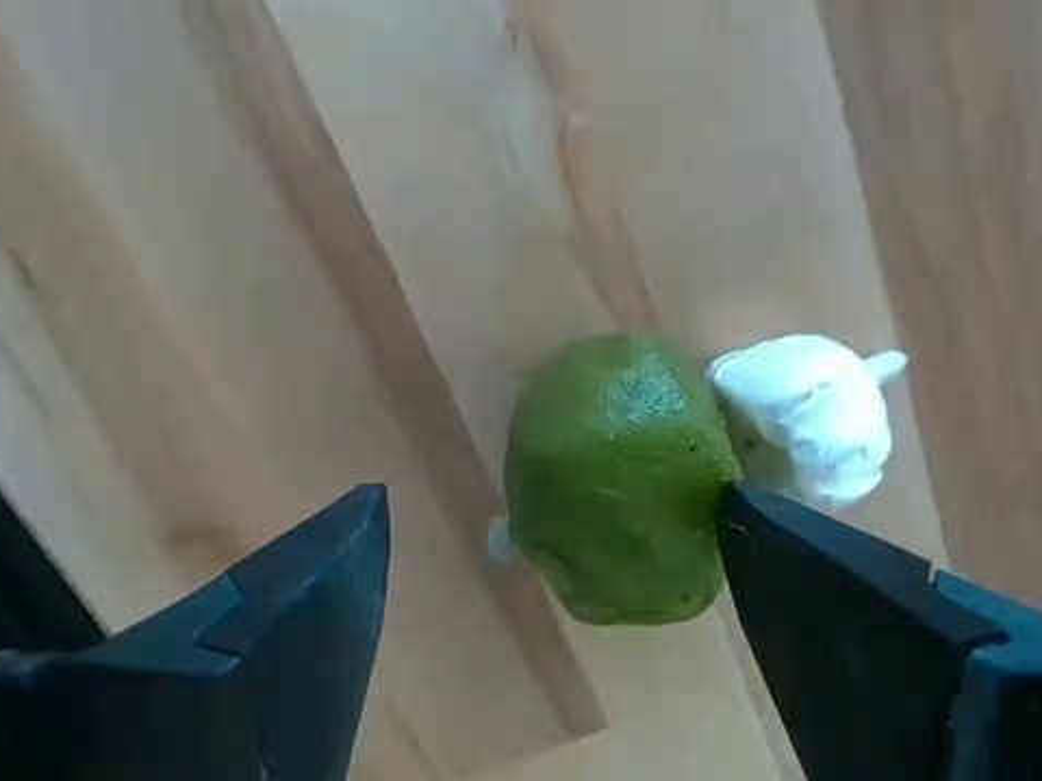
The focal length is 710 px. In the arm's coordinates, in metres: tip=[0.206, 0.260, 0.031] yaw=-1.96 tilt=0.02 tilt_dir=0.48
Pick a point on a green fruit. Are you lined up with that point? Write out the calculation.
Green fruit: at (619, 504)
Going straight down, the gripper lands at: (570, 508)
Gap right in the picture ≈ 0.008 m
Gap up in the picture ≈ 0.001 m
Picture right, in the arm's axes = (cos(yaw), sin(yaw)) = (cos(-1.96), sin(-1.96)) = (-0.379, -0.925)
Picture up, in the arm's axes = (-sin(yaw), cos(yaw)) = (0.925, -0.379)
Move = gap right * picture right + gap up * picture up = 0.008 * (-0.379, -0.925) + 0.001 * (0.925, -0.379) = (-0.002, -0.008) m
Goal = tip + move = (0.206, 0.260) + (-0.002, -0.008) = (0.204, 0.252) m
Distance to move = sqrt((-0.002)^2 + (-0.008)^2) = 0.008 m
Lined up (within 0.02 m)? 0.008 < 0.02, so yes
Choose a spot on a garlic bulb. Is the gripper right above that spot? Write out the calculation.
Garlic bulb: at (804, 419)
Going straight down, the gripper lands at: (570, 508)
Gap right in the picture ≈ 0.040 m
Gap up in the picture ≈ 0.010 m
Picture right, in the arm's axes = (cos(yaw), sin(yaw)) = (cos(-1.96), sin(-1.96)) = (-0.379, -0.925)
Picture up, in the arm's axes = (-sin(yaw), cos(yaw)) = (0.925, -0.379)
Move = gap right * picture right + gap up * picture up = 0.040 * (-0.379, -0.925) + 0.010 * (0.925, -0.379) = (-0.006, -0.041) m
Goal = tip + move = (0.206, 0.260) + (-0.006, -0.041) = (0.200, 0.219) m
Distance to move = sqrt((-0.006)^2 + (-0.041)^2) = 0.041 m
Lined up (within 0.02 m)? 0.041 >= 0.02, so no
